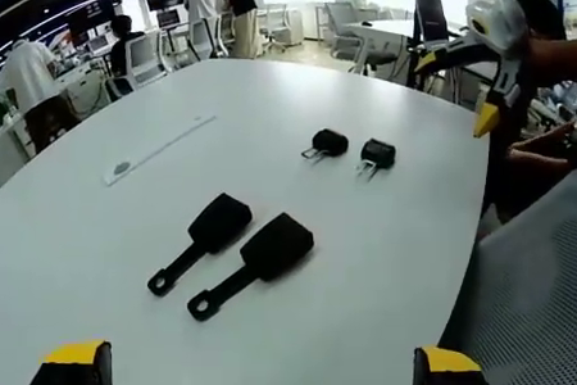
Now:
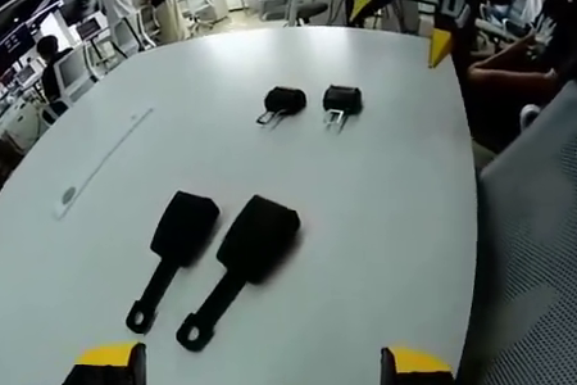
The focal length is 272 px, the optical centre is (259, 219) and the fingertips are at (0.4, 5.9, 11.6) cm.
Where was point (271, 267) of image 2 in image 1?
[281, 272]
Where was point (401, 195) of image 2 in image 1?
[404, 244]
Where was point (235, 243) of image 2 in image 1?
[257, 245]
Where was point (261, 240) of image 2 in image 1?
[279, 249]
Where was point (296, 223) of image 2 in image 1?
[311, 244]
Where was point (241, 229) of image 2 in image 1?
[265, 236]
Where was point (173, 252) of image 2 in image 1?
[205, 239]
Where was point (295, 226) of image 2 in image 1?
[309, 245]
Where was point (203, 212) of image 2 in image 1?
[239, 215]
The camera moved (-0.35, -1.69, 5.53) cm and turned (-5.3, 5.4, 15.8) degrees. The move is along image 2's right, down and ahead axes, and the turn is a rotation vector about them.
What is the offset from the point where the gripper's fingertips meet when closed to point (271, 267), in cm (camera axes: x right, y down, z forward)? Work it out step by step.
Same point in image 1: (281, 272)
Lens distortion: small
With the camera's turn undone = (281, 272) rotated by (5.3, -5.4, -15.8) degrees = (265, 242)
Shift in y = 242 - 267 = -25 px
Pixels from centre = 242 - 219 = 23 px
Depth = (focal length × move down - pixels from centre × move ahead) / shift = (272 × (-1.69) - 23 × 5.53) / (-25) = (-459.68 - 127.19) / (-25) = -586.87 / (-25) = 23.5 cm
Right of the camera = (x - centre x) × depth / focal length = (271 - 259) × 23.5 / 272 = 1.0 cm
Down from the camera = (y - centre y) × depth / focal length = (267 - 219) × 23.5 / 272 = 4.1 cm
From the fingertips = (right, down, depth) - fingertips = (1.0, 4.1, 23.5) - (0.4, 5.9, 11.6) = (0.6, -1.8, 11.9) cm
Between the fingers? no
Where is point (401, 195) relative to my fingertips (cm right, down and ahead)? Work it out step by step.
Same point in image 1: (404, 244)
Lens distortion: too large to triangulate
Depth ≈ 25.1 cm
Right of the camera ≈ 14.6 cm
Down from the camera ≈ -2.4 cm
From the fingertips = (right, down, depth) - fingertips = (14.6, -2.4, 25.1) - (0.4, 5.9, 11.6) = (14.2, -8.3, 13.5) cm
Between the fingers? no
